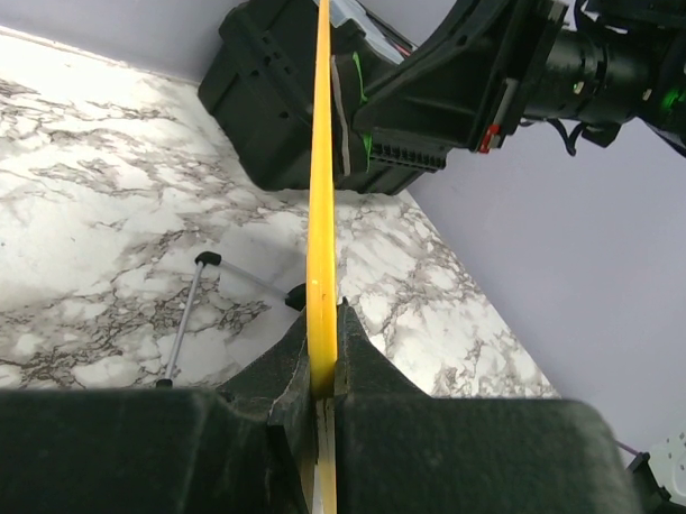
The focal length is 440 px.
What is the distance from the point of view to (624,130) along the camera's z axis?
0.735 metres

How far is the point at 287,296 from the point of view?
1.472 feet

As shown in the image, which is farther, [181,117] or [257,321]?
[181,117]

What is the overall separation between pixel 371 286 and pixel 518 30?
14.74 inches

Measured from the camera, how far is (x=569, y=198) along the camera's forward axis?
790mm

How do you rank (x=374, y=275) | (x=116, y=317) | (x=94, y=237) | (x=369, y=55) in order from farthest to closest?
(x=374, y=275), (x=369, y=55), (x=94, y=237), (x=116, y=317)

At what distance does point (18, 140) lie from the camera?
1.128ft

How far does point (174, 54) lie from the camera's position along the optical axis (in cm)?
54.8

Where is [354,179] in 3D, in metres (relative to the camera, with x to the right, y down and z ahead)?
(0.018, -0.120, 0.679)

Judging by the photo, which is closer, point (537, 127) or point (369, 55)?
point (369, 55)

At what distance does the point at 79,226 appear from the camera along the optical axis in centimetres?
33.3

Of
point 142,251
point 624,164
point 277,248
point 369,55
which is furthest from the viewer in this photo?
point 624,164

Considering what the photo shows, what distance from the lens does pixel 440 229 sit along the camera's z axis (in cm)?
92.2

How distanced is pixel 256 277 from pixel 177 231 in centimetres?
8.3

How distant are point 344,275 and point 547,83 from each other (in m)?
0.334

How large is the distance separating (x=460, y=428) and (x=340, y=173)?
26.6 cm

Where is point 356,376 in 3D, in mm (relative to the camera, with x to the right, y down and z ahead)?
(3, 24, 87)

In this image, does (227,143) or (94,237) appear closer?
(94,237)

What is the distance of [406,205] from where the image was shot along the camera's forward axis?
86.8cm

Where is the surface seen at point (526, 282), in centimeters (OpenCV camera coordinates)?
(35.7, 4.9, 84.9)

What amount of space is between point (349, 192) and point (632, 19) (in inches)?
18.71

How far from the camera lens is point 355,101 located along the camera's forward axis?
0.270m

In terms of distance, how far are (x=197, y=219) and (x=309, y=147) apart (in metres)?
0.152
